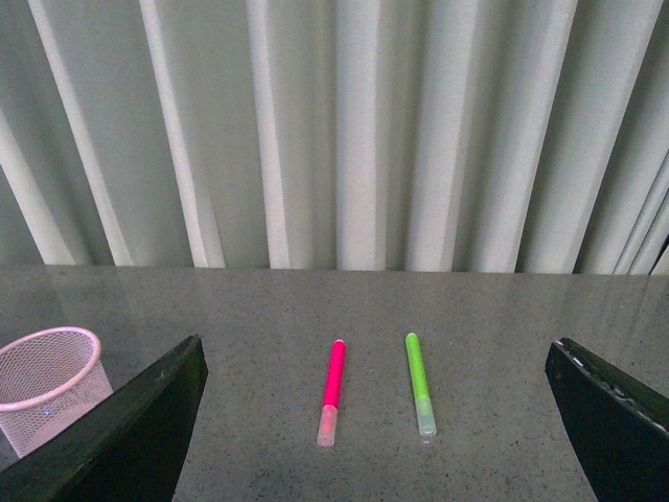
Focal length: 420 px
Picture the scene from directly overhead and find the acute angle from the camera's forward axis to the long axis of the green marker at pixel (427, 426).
About 2 degrees
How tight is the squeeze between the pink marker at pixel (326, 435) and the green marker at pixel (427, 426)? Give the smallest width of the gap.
About 0.069 m
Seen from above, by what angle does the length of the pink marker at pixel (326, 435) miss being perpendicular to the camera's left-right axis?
About 7 degrees
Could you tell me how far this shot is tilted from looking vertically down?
About 62 degrees
